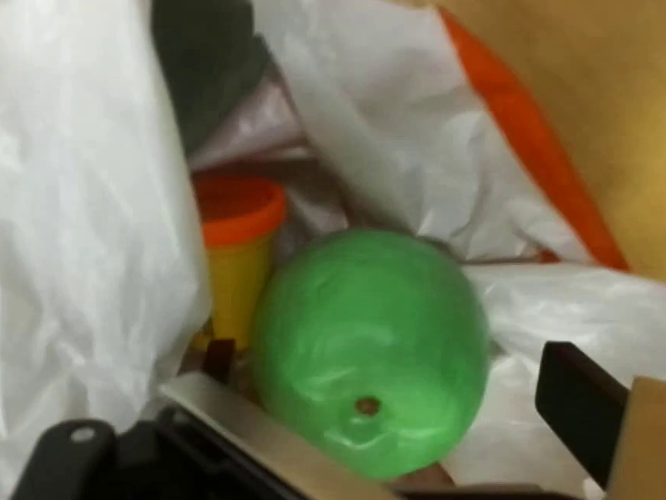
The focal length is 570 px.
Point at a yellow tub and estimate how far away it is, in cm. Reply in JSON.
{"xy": [237, 285], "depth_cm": 20.0}
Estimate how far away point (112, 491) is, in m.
0.105
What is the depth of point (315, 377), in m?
0.175
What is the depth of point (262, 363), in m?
0.192
